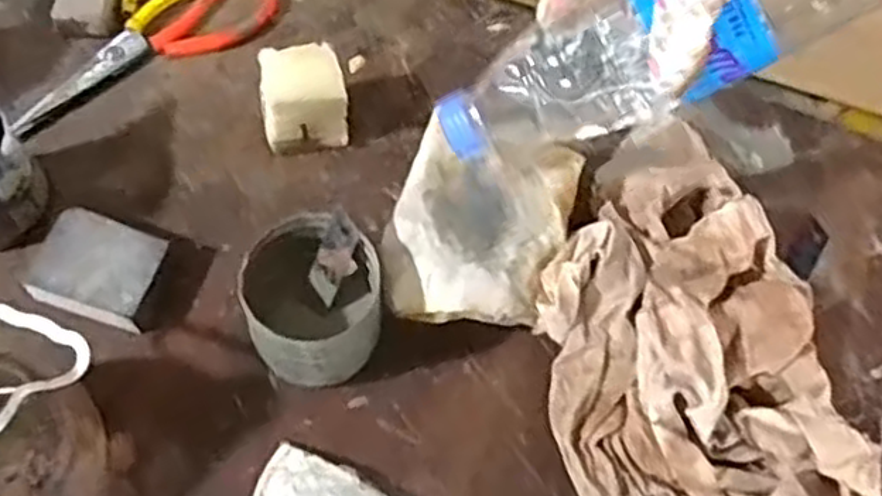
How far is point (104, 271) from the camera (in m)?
0.50
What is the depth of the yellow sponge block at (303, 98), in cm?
55.7
